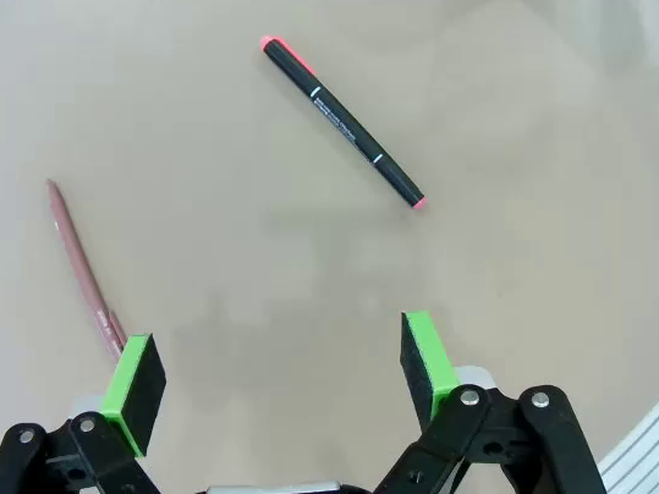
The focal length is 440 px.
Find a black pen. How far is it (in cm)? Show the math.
Position in the image: (283, 54)
Opposite edges: (266, 37), (425, 205)
Apparent size = √((425 − 266)² + (205 − 37)²) = 231 px
Physical size ≈ 13.8 cm
Depth = focal length × physical size ÷ apparent size = 440 × 13.8 ÷ 231 = 26.3 cm
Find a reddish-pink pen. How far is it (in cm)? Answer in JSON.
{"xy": [78, 262], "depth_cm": 26.8}
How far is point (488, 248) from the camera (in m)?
0.234
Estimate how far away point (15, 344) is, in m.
0.274
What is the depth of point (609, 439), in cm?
20.5
